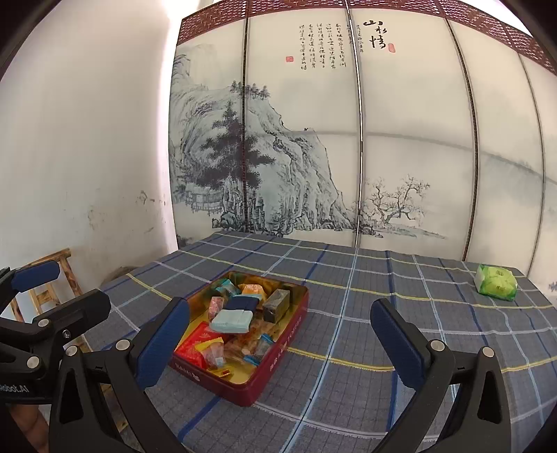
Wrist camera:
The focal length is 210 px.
Determine whether the point at (238, 250) is located at a distance greater than 30 cm from the camera.
yes
how far is it the point at (238, 250) to the point at (368, 315)
Approximately 46.3 cm.
camera to the point at (220, 223) distance pls
Depth: 103.9 cm.
checking depth order, the point at (155, 235) or the point at (368, 315) nearer the camera?
The point at (368, 315) is closer.
Give me the depth of the point at (209, 207).
It's roughly 103.2 cm from the lens.
Give the depth of the point at (291, 92) relative to the camera.
The point at (291, 92) sits about 74.6 cm away.
